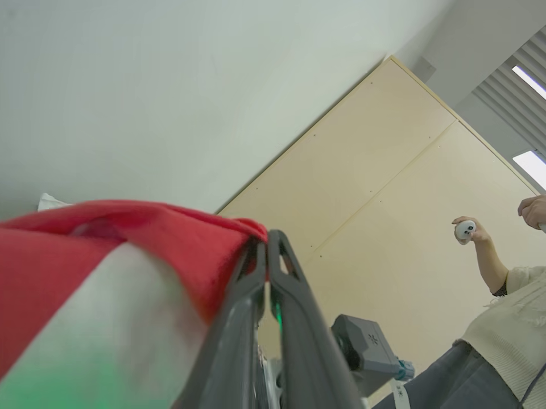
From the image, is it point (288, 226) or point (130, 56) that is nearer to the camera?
point (130, 56)

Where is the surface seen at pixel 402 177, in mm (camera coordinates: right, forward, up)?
(727, 1600, 153)

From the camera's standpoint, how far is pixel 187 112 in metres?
0.839

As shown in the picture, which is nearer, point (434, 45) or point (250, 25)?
point (250, 25)

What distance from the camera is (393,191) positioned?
159.5cm

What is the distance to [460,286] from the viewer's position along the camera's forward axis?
152.2 cm

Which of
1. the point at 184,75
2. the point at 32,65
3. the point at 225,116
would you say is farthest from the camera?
the point at 225,116

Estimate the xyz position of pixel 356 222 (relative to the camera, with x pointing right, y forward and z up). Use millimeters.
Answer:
(471, 1585, -104)

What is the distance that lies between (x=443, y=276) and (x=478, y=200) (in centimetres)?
46.9

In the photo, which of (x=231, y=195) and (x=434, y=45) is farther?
(x=434, y=45)

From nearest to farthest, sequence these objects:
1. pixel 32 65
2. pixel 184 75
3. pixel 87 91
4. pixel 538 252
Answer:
pixel 32 65, pixel 87 91, pixel 184 75, pixel 538 252

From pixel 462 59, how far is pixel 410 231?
1510 mm

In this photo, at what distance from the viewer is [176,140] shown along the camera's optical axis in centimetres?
88.8

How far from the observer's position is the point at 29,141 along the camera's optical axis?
20.71 inches

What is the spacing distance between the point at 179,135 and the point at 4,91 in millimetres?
481

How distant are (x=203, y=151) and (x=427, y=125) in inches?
50.91

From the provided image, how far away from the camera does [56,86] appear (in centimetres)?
49.5

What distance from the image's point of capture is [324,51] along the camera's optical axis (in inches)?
46.08

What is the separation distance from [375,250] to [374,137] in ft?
2.117

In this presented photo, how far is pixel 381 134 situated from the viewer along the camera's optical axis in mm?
1628

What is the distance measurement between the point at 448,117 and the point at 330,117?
660mm

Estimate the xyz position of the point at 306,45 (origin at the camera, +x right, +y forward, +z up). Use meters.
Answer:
(0.121, 1.045, 0.588)

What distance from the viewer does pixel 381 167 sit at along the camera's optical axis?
1.610 m
